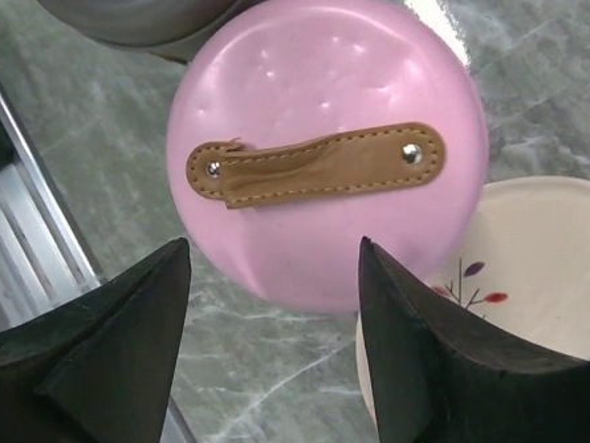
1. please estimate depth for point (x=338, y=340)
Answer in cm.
34.5 centimeters
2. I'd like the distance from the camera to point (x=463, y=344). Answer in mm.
79 millimeters
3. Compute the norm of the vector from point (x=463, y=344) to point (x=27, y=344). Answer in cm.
6.5 centimeters
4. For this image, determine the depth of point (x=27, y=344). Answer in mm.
77 millimeters
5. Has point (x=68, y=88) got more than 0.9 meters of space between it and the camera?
no
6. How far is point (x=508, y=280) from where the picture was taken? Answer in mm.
305 millimeters
